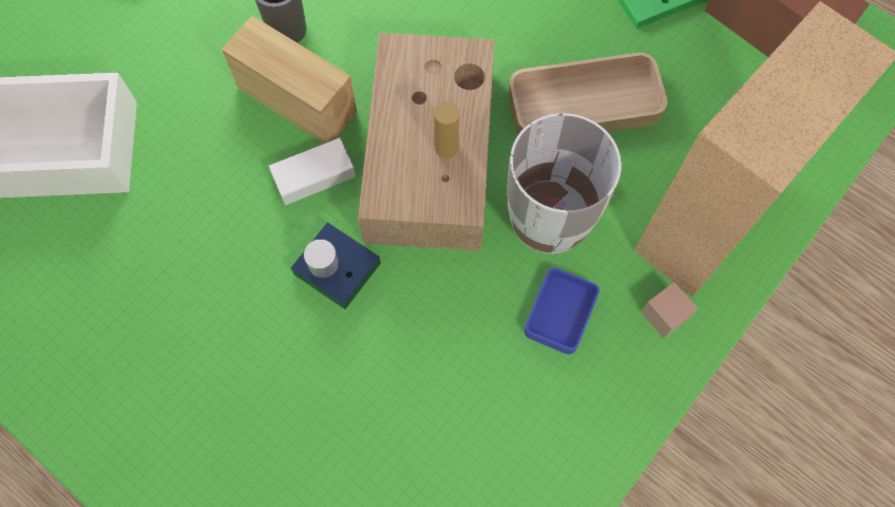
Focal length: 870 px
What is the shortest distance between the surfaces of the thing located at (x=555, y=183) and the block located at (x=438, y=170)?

19 millimetres

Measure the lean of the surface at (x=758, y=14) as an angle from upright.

0 deg

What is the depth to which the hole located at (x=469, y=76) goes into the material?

27 millimetres

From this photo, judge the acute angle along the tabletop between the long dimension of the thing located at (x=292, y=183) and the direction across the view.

24 deg

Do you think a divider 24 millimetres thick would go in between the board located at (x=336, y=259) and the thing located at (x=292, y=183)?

yes

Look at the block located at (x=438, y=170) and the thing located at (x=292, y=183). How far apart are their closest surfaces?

15 millimetres

